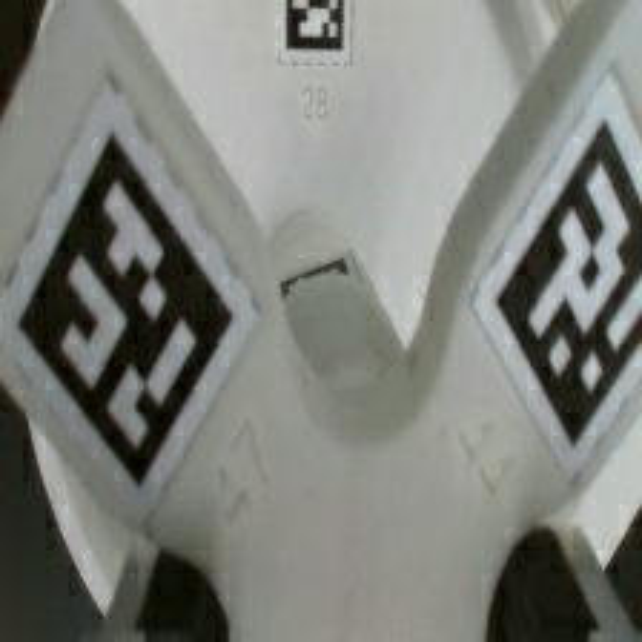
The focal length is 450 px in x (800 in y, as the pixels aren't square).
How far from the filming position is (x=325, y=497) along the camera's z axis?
0.068 metres

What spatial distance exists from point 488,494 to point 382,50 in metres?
0.117

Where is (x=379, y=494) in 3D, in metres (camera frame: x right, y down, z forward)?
(0.008, 0.015, 0.069)

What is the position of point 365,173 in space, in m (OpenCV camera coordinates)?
(0.015, -0.030, 0.170)

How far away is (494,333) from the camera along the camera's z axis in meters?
0.063

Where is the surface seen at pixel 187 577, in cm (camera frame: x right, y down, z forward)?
(-2.1, 2.2, 6.9)

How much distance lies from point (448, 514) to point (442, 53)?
0.122 metres

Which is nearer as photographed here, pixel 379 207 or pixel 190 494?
pixel 190 494

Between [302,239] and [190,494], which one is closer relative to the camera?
[190,494]

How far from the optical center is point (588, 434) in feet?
0.220

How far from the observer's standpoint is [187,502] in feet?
0.219

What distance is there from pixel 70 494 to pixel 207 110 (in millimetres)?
92

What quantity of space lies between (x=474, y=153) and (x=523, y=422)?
11.9cm

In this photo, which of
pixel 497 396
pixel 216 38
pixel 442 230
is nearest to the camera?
pixel 497 396

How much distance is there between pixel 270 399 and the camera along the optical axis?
6.4 centimetres

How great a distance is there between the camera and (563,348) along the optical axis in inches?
2.52

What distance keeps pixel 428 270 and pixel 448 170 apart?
2.3 cm

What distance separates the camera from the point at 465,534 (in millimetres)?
71

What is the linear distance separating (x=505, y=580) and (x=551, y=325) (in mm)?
25

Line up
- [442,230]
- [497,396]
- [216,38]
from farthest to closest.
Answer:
[442,230]
[216,38]
[497,396]

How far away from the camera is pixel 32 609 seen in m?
0.185

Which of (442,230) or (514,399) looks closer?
(514,399)

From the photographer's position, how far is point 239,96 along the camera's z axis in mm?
161
